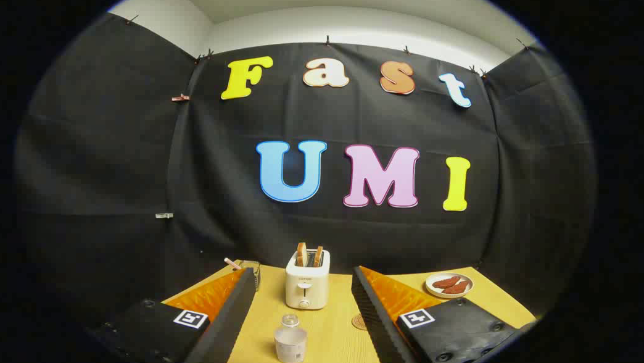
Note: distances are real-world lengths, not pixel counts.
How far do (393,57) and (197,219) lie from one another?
4.825 feet

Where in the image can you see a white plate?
(449, 284)

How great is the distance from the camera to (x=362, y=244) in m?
0.82

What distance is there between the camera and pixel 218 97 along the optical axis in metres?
0.89

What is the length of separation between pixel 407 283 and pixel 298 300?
16.86 inches

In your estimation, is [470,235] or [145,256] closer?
[145,256]

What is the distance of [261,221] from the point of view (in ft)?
2.70

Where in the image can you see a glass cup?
(257, 276)

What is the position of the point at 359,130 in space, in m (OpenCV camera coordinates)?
(0.171, -0.261, 0.869)

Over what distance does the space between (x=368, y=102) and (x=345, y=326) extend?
100.7cm

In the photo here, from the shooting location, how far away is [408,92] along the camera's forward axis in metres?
0.91

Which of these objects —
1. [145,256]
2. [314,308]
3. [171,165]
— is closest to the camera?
[314,308]

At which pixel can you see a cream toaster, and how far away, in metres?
(308,286), 0.441 metres

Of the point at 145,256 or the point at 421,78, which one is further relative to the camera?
the point at 421,78

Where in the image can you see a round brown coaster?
[359,322]

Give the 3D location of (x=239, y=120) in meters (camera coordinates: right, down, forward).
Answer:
(-0.391, -0.343, 0.876)

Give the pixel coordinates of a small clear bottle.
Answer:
(290, 337)

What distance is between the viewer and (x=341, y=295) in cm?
57.2

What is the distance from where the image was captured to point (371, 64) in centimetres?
91.5

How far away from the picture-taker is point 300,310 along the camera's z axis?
18.50 inches

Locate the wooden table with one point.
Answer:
[334,351]

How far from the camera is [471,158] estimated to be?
86.9 cm

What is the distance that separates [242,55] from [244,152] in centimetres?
74.4
